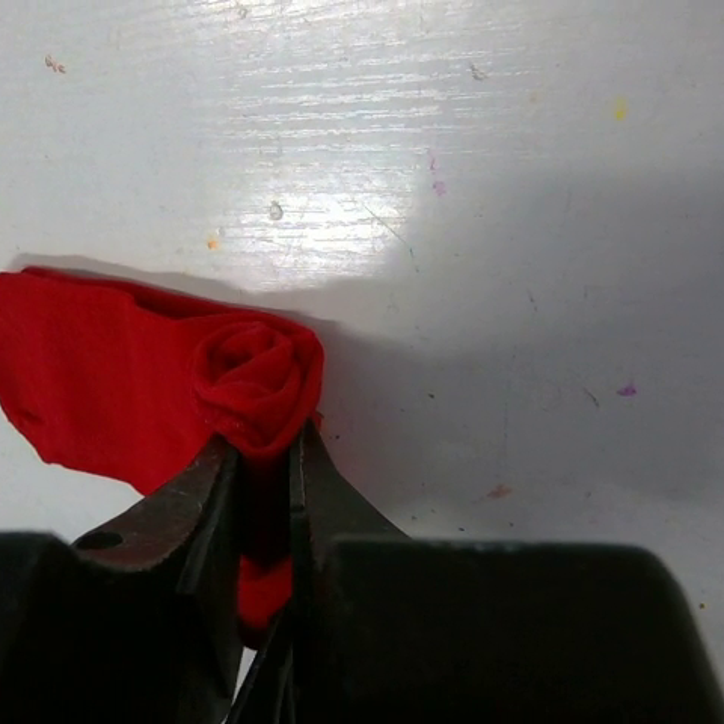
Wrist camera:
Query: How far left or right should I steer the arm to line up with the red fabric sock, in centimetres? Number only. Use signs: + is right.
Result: -4.7
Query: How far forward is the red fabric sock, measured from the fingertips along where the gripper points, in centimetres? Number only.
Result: 2.9
